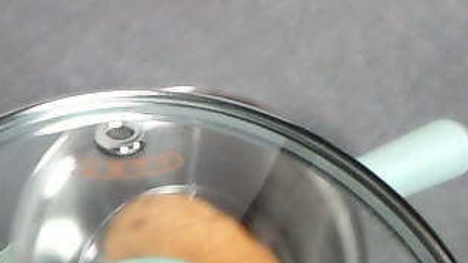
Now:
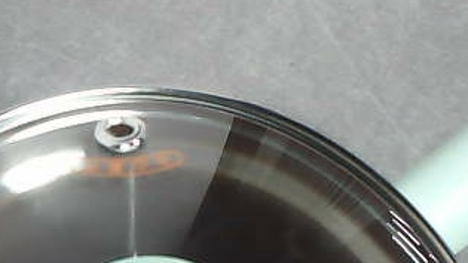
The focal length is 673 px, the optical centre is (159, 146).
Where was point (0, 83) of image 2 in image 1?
[113, 63]
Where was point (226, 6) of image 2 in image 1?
[285, 30]
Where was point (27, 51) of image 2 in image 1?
[135, 43]
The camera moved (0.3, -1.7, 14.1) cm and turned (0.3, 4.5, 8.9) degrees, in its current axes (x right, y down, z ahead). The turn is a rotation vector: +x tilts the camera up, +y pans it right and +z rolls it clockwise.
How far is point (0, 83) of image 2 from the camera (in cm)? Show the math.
Match in image 1: (113, 63)
Lens distortion: small
With the camera's turn undone = (113, 63) rotated by (-0.3, -4.5, -8.9) degrees = (48, 78)
Shift in x = 48 - 0 = 48 px
Pixels from centre = 48 - 159 = -111 px
Depth = (focal length * move right - pixels from centre * move ahead) / shift = (673 * 0.3 - (-111) * 14.1) / 48 = (201.9 - (-1565.1)) / 48 = 1767 / 48 = 36.8 cm
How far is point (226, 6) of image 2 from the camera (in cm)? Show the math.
Match in image 1: (285, 30)
Lens distortion: small
With the camera's turn undone = (285, 30) rotated by (-0.3, -4.5, -8.9) degrees = (212, 21)
Shift in y = 21 - 6 = 15 px
Pixels from centre = 21 - 146 = -125 px
Depth = (focal length * move down - pixels from centre * move ahead) / shift = (673 * (-1.7) - (-125) * 14.1) / 15 = (-1144.1 - (-1762.5)) / 15 = 618.4 / 15 = 41.2 cm
